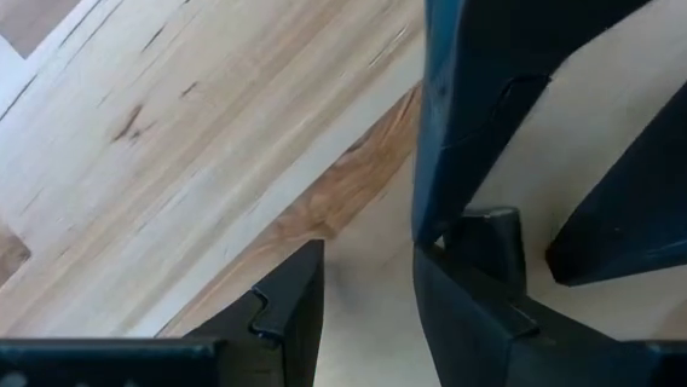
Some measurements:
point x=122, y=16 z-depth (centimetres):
11
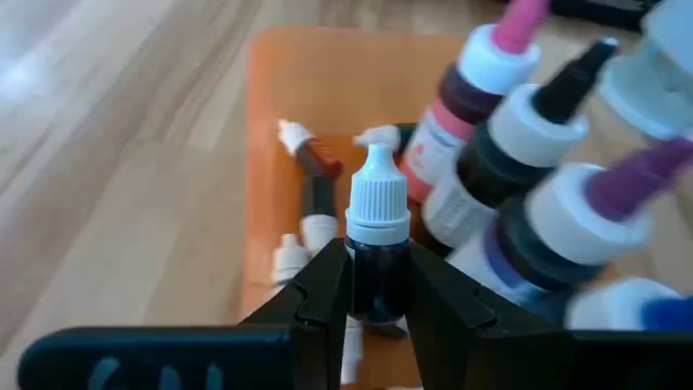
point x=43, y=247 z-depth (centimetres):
16
